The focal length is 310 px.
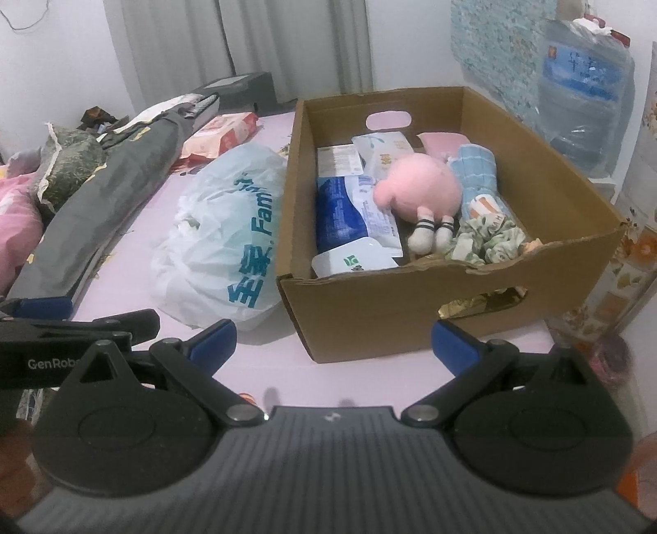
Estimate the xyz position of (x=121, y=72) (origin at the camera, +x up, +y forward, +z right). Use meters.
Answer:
(1.622, 1.873, -1.885)

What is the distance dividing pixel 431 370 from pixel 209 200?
0.833 ft

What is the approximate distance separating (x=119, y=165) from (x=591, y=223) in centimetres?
71.0

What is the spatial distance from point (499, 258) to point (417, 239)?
0.289 feet

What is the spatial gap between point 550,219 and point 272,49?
2.44 metres

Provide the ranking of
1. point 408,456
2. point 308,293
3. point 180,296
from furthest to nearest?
1. point 180,296
2. point 308,293
3. point 408,456

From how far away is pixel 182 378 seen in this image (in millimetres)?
64

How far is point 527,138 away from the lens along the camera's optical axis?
0.909ft

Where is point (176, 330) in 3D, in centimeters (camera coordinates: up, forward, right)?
(-8.3, 29.0, -16.6)

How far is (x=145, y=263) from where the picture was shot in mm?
370

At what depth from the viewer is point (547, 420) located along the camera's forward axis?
0.04m

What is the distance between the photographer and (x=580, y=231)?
0.21m

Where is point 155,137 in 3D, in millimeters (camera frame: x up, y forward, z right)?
(261, 567, -398)

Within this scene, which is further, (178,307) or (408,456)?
(178,307)

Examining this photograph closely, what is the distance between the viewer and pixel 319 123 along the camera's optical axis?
45.4cm

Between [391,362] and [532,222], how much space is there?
0.23 m

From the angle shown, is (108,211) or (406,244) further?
(108,211)

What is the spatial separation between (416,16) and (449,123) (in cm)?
172.2

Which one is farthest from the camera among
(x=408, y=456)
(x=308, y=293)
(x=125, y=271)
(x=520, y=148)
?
(x=125, y=271)

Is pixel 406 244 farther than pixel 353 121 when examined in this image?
No

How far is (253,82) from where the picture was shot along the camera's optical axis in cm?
163.7

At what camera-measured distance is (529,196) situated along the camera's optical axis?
0.29 m

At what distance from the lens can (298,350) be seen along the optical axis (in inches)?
10.23
